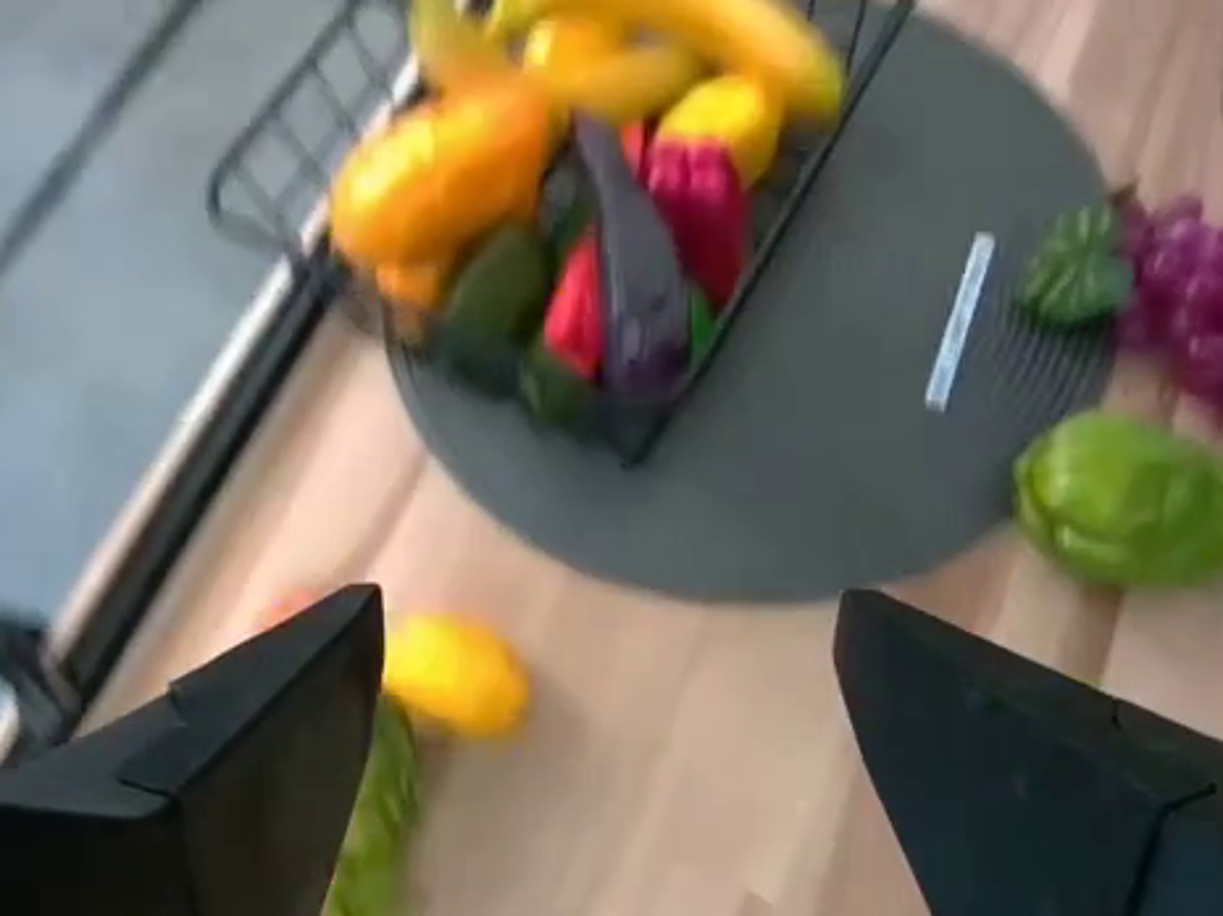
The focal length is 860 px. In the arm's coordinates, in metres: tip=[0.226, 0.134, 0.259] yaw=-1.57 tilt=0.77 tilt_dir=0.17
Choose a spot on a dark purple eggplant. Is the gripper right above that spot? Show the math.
Dark purple eggplant: at (645, 290)
Spot straight below the gripper: (686, 780)
Error right in the picture ≈ -0.002 m
Error up in the picture ≈ 0.176 m
Picture right, in the arm's axes = (cos(yaw), sin(yaw)) = (cos(-1.57), sin(-1.57)) = (0.001, -1.000)
Picture up, in the arm's axes = (-sin(yaw), cos(yaw)) = (1.000, 0.001)
Move = error right × picture right + error up × picture up = -0.002 × (0.001, -1.000) + 0.176 × (1.000, 0.001) = (0.176, 0.002) m
Goal = tip + move = (0.226, 0.134) + (0.176, 0.002) = (0.402, 0.136) m
Length of the move = √(0.176² + 0.002²) = 0.176 m
Lined up (within 0.02 m)? 0.176 ≥ 0.02, so no
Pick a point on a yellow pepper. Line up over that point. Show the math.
Yellow pepper: at (729, 114)
Spot straight below the gripper: (686, 780)
Error right in the picture ≈ 0.042 m
Error up in the picture ≈ 0.300 m
Picture right, in the arm's axes = (cos(yaw), sin(yaw)) = (cos(-1.57), sin(-1.57)) = (0.001, -1.000)
Picture up, in the arm's axes = (-sin(yaw), cos(yaw)) = (1.000, 0.001)
Move = error right × picture right + error up × picture up = 0.042 × (0.001, -1.000) + 0.300 × (1.000, 0.001) = (0.300, -0.042) m
Goal = tip + move = (0.226, 0.134) + (0.300, -0.042) = (0.526, 0.092) m
Length of the move = √(0.300² + (-0.042)²) = 0.303 m
Lined up already (within 0.02 m)? 0.303 ≥ 0.02, so no
